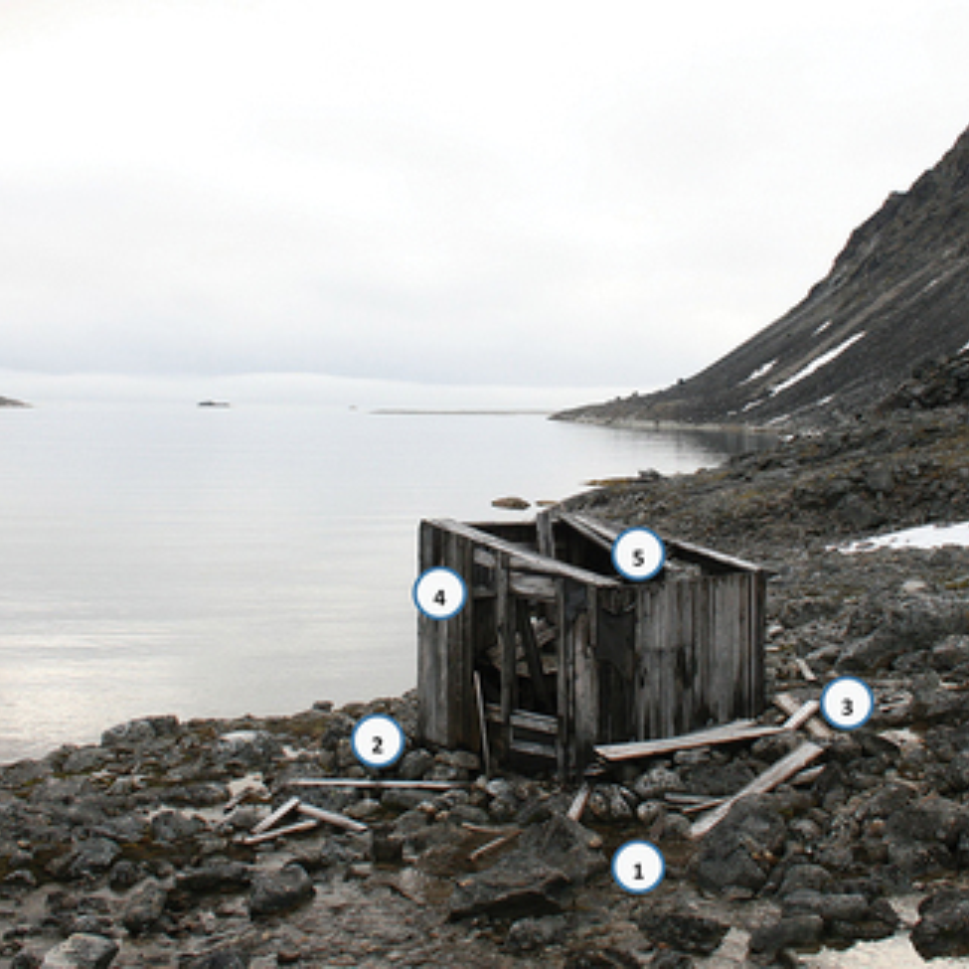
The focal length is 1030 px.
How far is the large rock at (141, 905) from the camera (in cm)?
655.1
